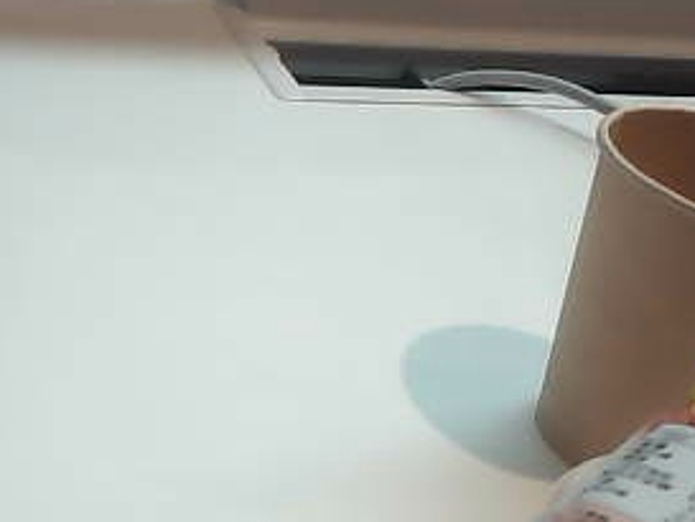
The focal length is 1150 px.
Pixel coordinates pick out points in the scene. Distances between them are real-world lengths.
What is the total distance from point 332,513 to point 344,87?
11.82 inches

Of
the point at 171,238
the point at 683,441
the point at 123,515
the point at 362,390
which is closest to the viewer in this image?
the point at 683,441

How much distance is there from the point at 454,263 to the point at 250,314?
0.308 ft

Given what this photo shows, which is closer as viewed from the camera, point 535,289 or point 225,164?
point 535,289

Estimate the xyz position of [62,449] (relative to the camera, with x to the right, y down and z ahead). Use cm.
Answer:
(-7.7, 5.1, 30.6)

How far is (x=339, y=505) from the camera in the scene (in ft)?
1.018

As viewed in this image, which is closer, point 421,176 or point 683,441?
point 683,441

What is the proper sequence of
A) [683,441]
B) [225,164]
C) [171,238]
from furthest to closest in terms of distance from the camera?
1. [225,164]
2. [171,238]
3. [683,441]

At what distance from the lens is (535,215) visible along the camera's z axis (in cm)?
48.9

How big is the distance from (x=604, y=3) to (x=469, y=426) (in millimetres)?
418

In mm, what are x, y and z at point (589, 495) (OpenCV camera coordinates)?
(38, 36, 181)

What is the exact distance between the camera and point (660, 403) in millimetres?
315

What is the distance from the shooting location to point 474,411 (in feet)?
1.184

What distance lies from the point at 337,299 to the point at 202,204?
74 mm

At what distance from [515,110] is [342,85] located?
8.7cm

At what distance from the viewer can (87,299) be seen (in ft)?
1.215

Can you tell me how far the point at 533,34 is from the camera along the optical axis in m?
0.695

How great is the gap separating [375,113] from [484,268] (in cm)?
13.4

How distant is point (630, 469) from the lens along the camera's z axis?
0.186 m

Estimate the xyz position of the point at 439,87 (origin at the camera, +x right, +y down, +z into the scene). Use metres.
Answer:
(0.045, -0.085, 0.589)

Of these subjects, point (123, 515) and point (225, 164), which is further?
point (225, 164)

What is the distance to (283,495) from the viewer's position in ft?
1.016

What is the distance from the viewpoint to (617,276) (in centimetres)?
31.5
